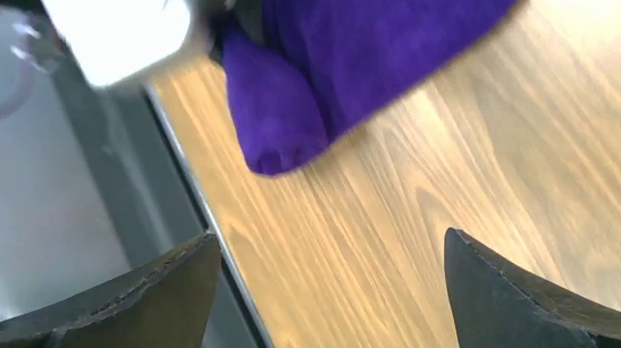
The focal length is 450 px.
| the towel at pixel (378, 6) horizontal side vs hand | Right. |
| forward distance from the fingertips along the tool axis to the towel at pixel (378, 6) | 19.2 centimetres. |
